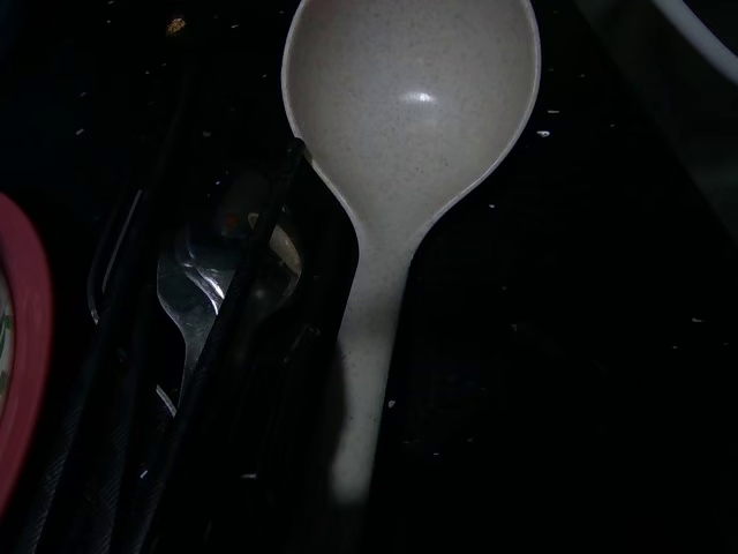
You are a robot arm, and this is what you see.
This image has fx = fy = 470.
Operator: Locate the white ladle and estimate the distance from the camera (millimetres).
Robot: (409, 128), 138 mm
